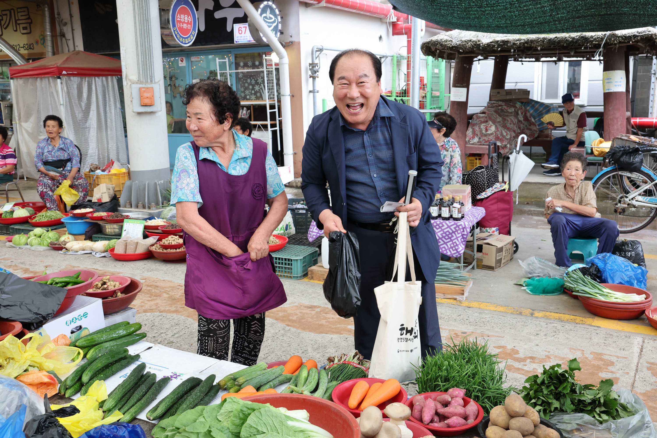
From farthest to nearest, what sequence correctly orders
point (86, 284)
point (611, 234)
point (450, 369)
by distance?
point (611, 234), point (86, 284), point (450, 369)

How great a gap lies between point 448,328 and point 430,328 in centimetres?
164

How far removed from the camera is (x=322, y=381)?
252 centimetres

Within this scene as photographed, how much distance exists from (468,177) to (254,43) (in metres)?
6.68

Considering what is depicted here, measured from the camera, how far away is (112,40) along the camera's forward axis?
1335cm

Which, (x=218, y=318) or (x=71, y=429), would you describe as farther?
(x=218, y=318)

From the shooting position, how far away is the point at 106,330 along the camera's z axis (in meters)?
3.11

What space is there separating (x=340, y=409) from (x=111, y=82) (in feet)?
38.8

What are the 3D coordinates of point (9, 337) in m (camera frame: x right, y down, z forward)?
(-1.48, 0.55, 2.52)

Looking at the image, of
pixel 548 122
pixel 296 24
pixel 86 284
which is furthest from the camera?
pixel 548 122

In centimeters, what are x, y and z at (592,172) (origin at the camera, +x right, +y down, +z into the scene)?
(634, -111, 1298)

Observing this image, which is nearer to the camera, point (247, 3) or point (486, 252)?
point (486, 252)

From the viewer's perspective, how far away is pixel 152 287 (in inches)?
237

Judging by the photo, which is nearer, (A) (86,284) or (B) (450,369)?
(B) (450,369)

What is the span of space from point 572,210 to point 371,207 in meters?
3.80

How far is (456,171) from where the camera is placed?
6711mm

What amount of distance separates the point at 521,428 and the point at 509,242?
4742mm

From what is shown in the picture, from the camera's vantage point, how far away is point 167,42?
32.4 feet

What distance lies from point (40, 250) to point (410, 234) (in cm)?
655

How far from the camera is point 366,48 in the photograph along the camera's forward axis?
14906mm

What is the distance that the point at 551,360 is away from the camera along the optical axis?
4.05 m

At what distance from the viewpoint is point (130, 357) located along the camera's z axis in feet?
9.15

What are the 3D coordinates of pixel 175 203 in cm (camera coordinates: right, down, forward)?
(-83, -9, 295)
